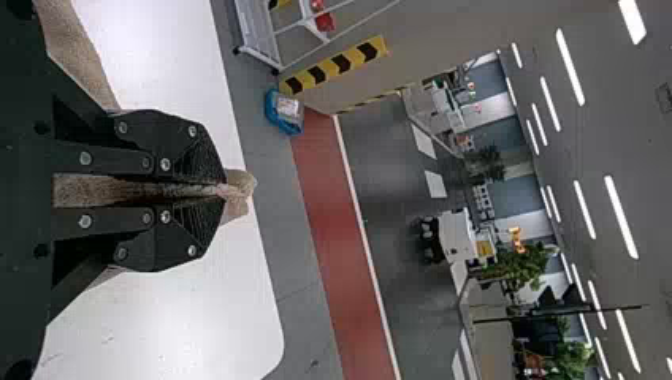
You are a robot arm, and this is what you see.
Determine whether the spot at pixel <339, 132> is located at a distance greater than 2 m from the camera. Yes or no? yes
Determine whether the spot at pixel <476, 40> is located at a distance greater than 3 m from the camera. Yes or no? no
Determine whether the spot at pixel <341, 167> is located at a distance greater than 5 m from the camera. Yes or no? no
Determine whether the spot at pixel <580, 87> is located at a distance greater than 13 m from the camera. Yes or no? no
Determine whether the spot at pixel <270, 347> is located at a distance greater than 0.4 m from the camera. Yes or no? yes
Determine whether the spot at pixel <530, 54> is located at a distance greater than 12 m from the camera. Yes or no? no
